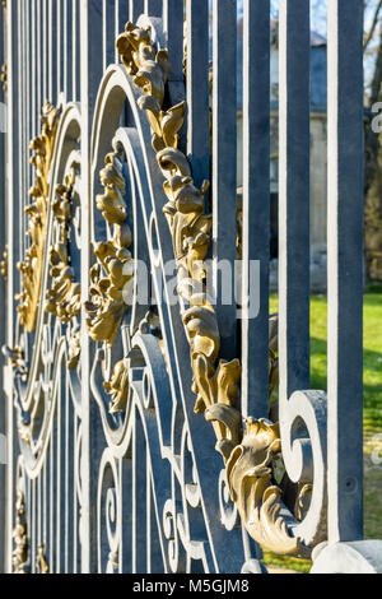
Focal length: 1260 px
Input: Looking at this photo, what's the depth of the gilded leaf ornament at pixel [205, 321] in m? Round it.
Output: 2.1
